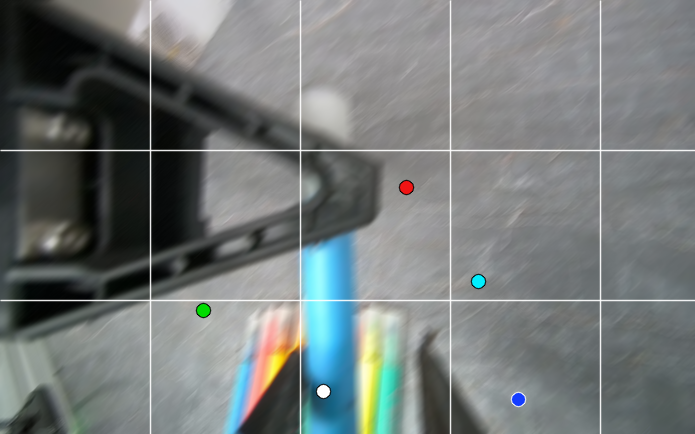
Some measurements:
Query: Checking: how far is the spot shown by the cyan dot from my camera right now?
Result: about 19.7 centimeters
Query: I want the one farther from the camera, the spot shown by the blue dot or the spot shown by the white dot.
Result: the spot shown by the blue dot
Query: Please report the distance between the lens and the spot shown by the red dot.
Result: about 25.2 centimeters
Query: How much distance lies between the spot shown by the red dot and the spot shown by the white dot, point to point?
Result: about 19.2 centimeters
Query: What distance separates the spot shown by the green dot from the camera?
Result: about 31.3 centimeters
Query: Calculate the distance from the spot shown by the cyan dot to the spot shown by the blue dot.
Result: about 6.9 centimeters
